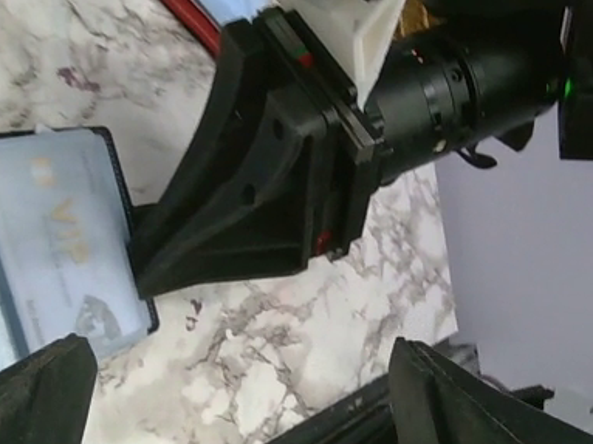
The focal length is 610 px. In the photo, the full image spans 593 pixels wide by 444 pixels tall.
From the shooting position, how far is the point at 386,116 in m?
0.244

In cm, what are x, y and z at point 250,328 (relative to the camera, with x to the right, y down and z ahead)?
(-2.9, 6.7, 37.8)

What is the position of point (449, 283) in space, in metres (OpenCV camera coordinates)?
(0.195, 0.080, 0.782)

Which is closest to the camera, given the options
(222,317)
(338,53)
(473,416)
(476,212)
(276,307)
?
(473,416)

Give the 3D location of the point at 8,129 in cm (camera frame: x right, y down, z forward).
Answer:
(-11.9, -3.8, 24.9)

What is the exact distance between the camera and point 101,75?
302 mm

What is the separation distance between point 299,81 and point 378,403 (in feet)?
1.267

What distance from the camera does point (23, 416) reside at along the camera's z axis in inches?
4.05

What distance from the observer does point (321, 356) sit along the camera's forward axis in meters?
0.452

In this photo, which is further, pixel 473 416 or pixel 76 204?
pixel 76 204

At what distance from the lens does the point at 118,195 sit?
27.8 cm

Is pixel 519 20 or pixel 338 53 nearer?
pixel 338 53

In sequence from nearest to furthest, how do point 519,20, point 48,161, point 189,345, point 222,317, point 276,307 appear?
point 48,161
point 519,20
point 189,345
point 222,317
point 276,307

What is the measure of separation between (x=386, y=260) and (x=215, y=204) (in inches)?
14.72

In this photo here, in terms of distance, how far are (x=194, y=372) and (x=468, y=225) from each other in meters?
0.557

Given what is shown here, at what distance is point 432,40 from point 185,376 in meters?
0.203

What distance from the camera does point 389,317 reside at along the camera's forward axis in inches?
22.99

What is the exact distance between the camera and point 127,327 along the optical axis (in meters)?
0.268

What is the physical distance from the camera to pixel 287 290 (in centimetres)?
42.6

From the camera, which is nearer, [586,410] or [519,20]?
[519,20]

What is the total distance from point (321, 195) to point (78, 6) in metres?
0.157

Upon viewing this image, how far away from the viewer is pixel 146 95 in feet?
1.079

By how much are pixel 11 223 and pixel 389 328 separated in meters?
0.417
